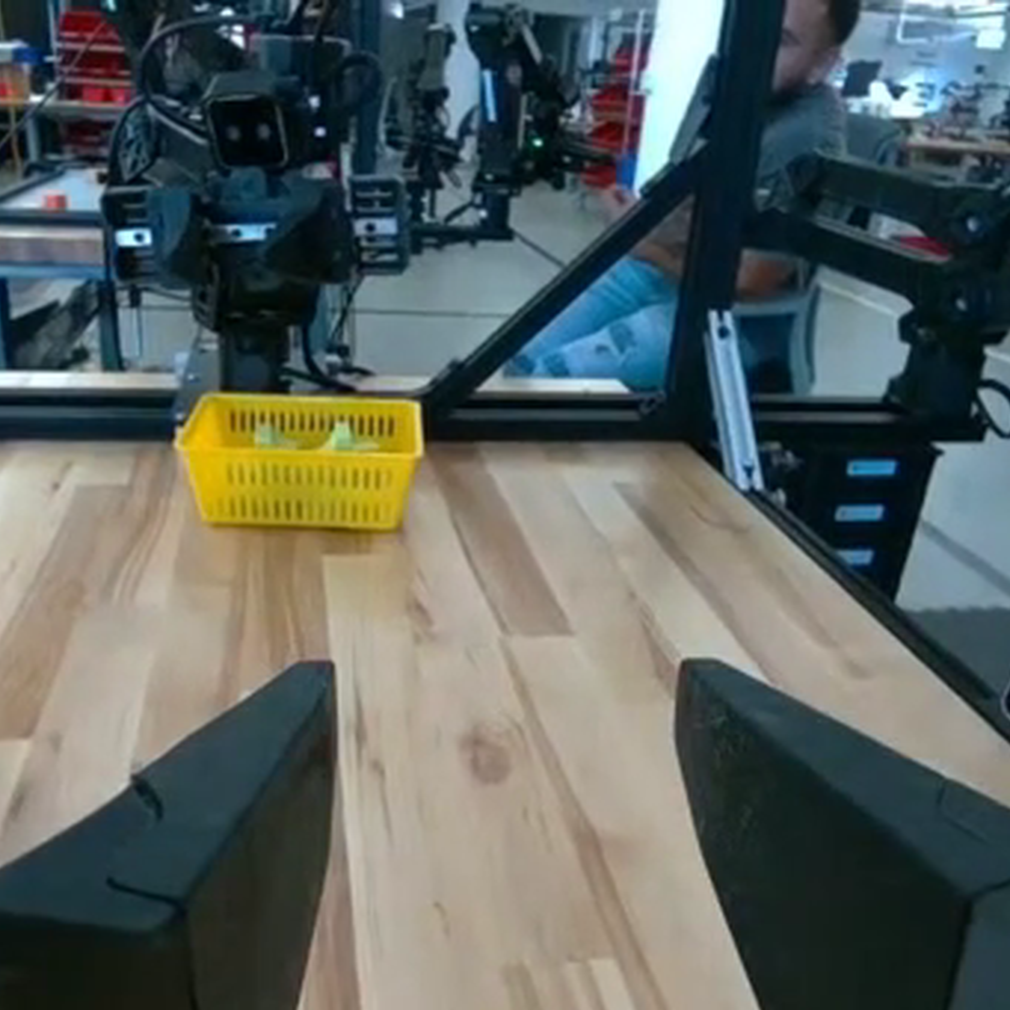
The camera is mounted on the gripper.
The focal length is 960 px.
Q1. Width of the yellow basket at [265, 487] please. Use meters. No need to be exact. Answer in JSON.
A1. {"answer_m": 0.14}

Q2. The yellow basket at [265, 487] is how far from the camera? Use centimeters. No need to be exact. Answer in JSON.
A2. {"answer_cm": 61}

